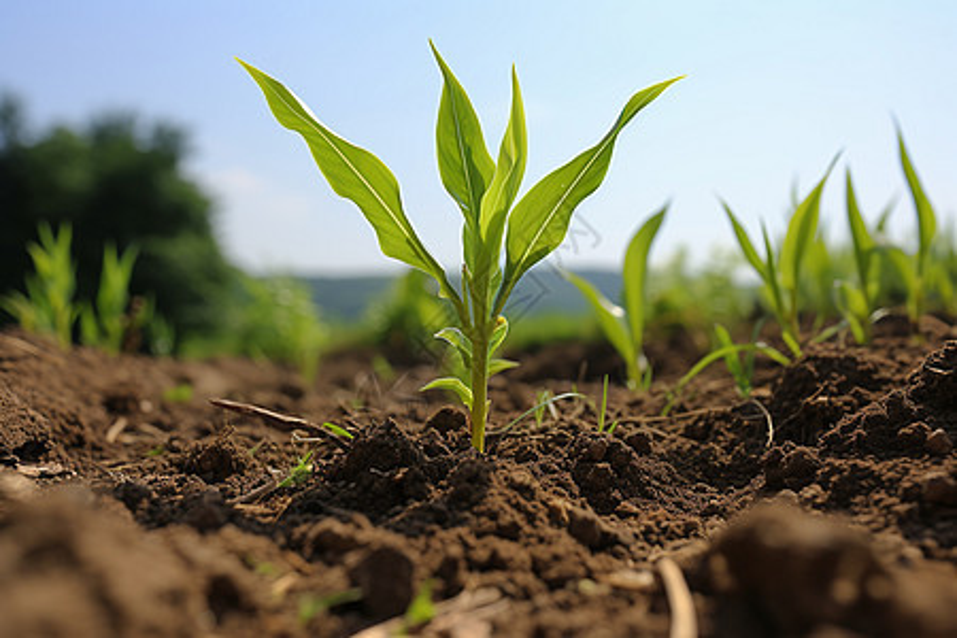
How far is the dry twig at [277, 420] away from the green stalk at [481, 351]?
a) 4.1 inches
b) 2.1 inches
a
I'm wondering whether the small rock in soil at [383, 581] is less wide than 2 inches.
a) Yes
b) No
a
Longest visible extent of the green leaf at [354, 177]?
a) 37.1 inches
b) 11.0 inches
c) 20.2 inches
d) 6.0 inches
d
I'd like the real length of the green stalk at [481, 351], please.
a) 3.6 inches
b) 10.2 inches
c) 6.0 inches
a
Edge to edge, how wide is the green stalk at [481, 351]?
0.3 inches
